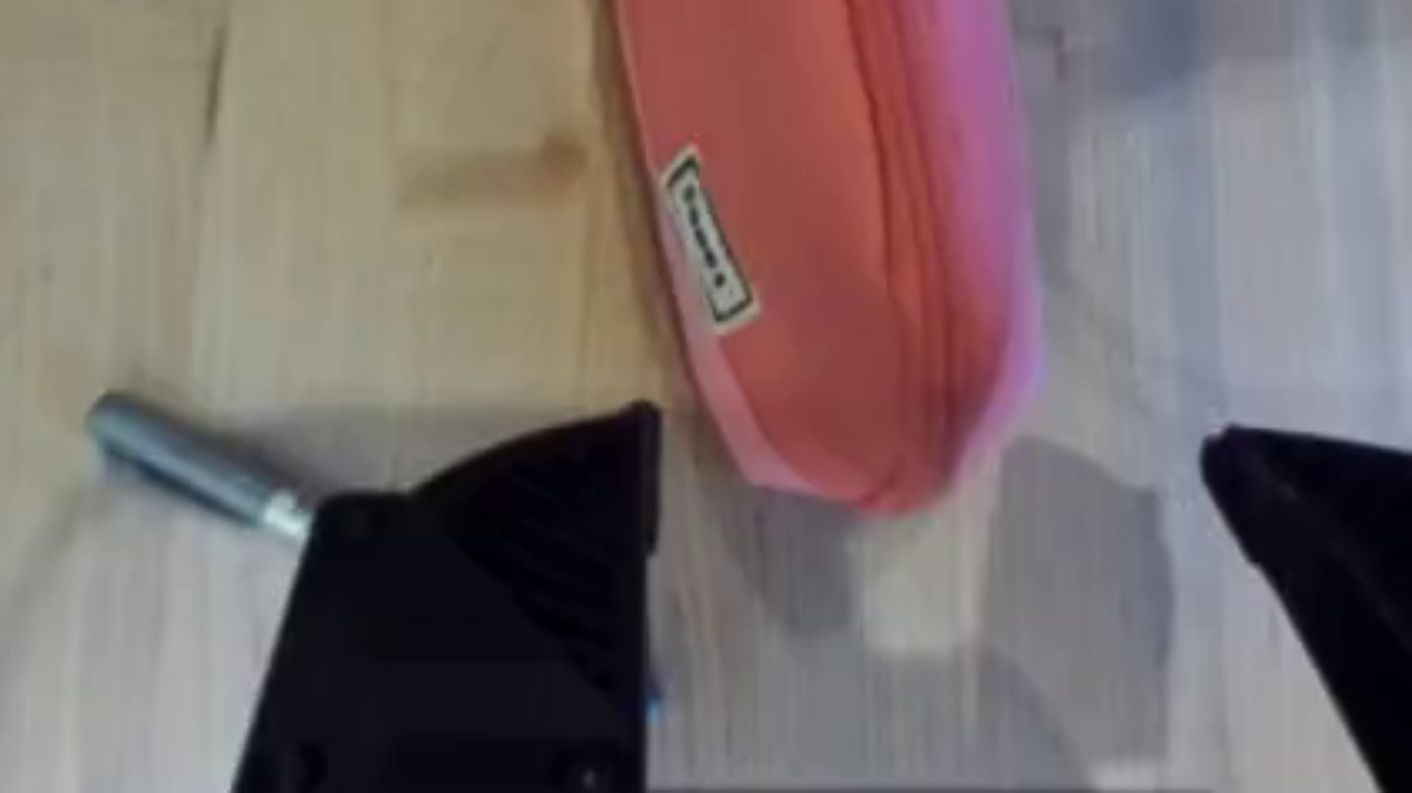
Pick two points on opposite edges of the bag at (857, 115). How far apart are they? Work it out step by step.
Real size ≈ 7.6 cm
Edges: (642, 154), (1014, 87)
Apparent size = √((1014 − 642)² + (154 − 87)²) = 378 px
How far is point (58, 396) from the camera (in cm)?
27.9
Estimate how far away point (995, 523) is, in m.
0.292
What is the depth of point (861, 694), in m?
0.282
